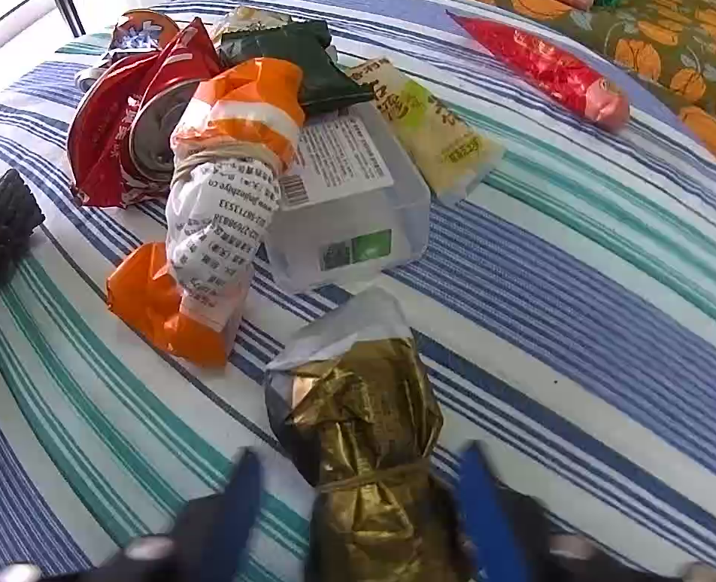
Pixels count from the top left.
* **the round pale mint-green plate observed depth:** not in this picture
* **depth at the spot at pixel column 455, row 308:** 6.5 in
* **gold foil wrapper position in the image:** column 369, row 475
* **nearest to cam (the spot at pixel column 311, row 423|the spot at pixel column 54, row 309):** the spot at pixel column 311, row 423
